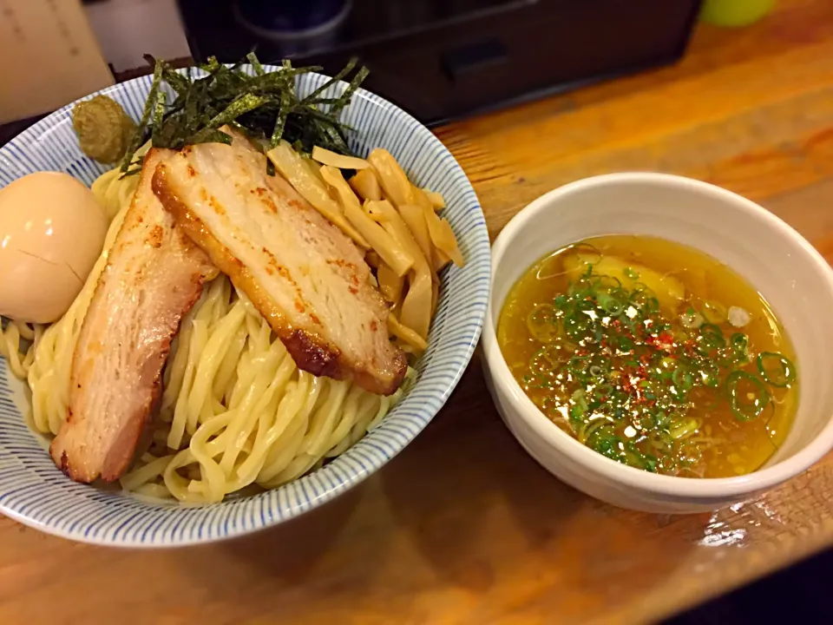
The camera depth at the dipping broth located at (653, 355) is 385 mm.
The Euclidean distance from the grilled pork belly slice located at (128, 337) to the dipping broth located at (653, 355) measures 200 mm.
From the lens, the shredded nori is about 378 mm away.
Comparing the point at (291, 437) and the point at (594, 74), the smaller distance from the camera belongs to the point at (291, 437).
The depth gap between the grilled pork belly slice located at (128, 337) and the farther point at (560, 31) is 143 mm.
